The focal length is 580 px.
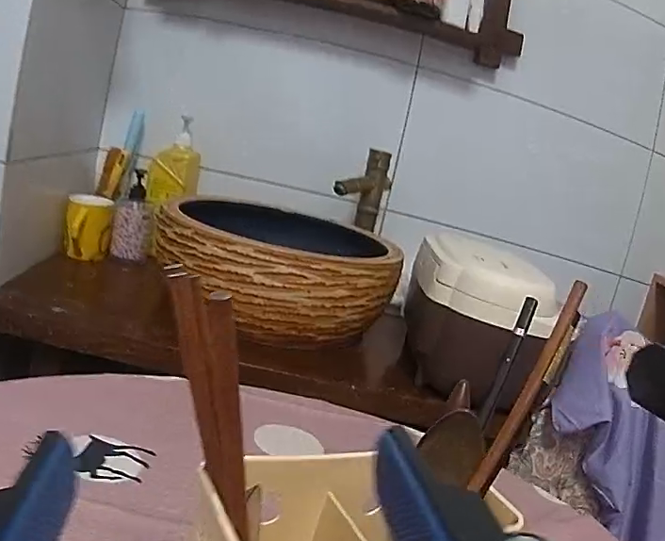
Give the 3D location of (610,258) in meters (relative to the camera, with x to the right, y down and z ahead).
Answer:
(0.646, -0.031, 1.224)

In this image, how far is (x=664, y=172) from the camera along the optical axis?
1183mm

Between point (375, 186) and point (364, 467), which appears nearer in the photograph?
point (364, 467)

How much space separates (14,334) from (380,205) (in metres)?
0.676

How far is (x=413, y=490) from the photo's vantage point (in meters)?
0.099

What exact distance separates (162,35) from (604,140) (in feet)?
3.128

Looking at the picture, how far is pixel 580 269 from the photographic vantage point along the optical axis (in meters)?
1.224

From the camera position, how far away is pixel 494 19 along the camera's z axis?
103.8cm

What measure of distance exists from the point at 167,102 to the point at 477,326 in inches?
28.87

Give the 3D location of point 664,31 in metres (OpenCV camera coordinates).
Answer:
(0.798, -0.545, 1.103)

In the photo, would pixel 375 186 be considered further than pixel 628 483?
Yes

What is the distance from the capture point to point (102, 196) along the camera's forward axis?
3.372 ft

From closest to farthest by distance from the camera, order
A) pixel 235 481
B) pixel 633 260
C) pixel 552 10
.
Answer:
1. pixel 235 481
2. pixel 552 10
3. pixel 633 260

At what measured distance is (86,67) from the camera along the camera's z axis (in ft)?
2.961

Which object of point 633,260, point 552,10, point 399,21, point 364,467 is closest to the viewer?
point 364,467

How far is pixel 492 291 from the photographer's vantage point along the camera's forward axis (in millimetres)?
699

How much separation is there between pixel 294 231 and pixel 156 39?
18.50 inches

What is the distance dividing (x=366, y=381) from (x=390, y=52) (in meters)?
0.663

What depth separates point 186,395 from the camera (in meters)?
0.592

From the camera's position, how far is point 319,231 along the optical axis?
3.395 feet

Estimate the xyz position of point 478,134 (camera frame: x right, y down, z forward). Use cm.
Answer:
(30.3, -27.4, 113.4)

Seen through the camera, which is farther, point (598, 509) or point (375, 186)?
point (375, 186)

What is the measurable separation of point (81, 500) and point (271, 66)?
89.7 centimetres
